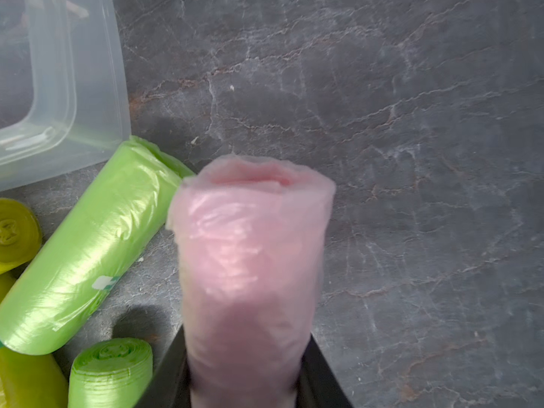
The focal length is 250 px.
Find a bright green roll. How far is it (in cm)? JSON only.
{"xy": [107, 229], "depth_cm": 15.6}
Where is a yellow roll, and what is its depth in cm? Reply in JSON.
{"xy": [7, 388], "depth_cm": 15.5}
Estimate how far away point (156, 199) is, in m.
0.155
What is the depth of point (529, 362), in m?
0.180
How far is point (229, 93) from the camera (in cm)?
19.5
